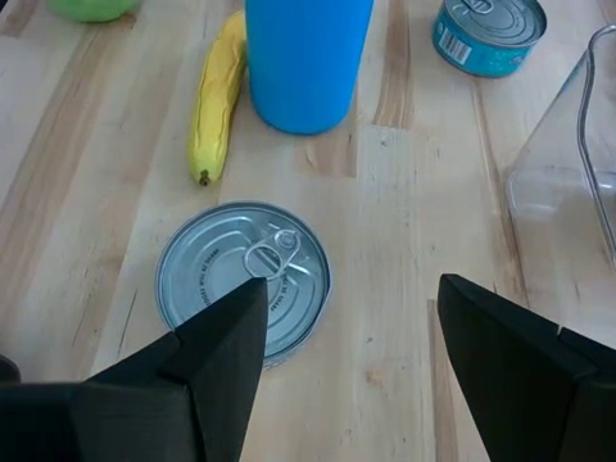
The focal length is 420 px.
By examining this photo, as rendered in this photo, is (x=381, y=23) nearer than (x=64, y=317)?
No

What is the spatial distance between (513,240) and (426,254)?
2.46 inches

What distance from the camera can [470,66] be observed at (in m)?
0.33

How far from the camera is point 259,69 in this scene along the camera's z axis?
0.25 m

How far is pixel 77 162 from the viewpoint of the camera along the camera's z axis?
0.27 metres

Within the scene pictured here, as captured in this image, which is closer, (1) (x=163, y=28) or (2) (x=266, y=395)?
(2) (x=266, y=395)

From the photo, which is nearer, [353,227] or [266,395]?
[266,395]

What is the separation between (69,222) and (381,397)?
7.95 inches

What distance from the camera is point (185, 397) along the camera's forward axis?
5.7cm

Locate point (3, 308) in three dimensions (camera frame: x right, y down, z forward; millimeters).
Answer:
(-159, 41, 222)

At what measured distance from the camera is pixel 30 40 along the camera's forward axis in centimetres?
30.8

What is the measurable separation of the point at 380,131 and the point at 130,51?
19.5cm

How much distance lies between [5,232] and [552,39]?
45.0 centimetres

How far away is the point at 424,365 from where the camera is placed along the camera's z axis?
22.8cm

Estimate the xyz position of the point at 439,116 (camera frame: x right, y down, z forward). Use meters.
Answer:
(0.100, -0.087, 0.312)

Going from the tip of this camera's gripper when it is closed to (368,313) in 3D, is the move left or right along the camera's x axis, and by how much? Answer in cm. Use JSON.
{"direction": "right", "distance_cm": 2.1}

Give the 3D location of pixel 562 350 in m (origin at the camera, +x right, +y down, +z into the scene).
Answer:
(0.040, 0.019, 0.064)

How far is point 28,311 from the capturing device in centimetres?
22.3

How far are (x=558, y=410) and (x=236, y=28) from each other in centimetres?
28.8

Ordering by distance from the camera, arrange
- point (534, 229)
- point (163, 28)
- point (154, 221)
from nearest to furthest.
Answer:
point (154, 221) < point (534, 229) < point (163, 28)

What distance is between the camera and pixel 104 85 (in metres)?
0.29

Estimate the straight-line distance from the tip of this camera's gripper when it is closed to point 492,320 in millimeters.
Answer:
37

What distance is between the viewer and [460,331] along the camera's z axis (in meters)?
0.09

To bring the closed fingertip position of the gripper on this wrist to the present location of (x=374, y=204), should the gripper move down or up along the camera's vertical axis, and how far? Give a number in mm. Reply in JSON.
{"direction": "up", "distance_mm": 35}

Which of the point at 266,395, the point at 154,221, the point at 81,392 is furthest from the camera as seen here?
the point at 154,221

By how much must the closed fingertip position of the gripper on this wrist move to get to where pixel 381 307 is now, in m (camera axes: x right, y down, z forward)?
(0.028, 0.026, 0.132)

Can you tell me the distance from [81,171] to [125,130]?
0.04 meters
